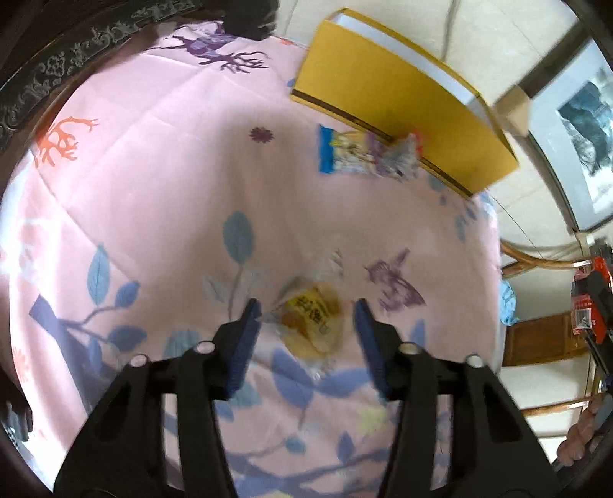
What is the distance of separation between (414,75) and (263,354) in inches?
11.72

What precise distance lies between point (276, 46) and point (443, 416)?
60.6 cm

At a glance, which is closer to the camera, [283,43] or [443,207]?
[443,207]

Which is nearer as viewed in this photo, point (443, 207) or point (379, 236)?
point (379, 236)

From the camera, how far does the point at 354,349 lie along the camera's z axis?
0.176 metres

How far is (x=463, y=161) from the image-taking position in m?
0.259

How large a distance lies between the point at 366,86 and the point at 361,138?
0.064m

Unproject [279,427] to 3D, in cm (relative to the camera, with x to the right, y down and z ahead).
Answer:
(-2.0, 13.5, 13.5)

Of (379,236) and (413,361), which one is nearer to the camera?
(413,361)

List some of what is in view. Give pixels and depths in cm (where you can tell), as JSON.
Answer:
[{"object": "blue-edged snack bag", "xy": [346, 154], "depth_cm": 23.1}, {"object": "pink patterned cloth", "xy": [153, 191], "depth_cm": 16.5}, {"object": "silver-red packet", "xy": [402, 154], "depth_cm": 23.8}, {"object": "clear-wrapped yellow pastry", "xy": [312, 324]}]

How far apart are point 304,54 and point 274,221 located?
35.4cm

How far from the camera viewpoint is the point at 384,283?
208 millimetres

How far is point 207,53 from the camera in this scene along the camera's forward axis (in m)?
0.251

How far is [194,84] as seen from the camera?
220mm

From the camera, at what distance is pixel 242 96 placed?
235 millimetres

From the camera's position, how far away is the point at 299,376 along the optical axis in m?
0.155

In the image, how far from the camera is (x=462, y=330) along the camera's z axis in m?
0.224

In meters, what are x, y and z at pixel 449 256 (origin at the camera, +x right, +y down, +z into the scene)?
(0.178, 0.015, 0.253)
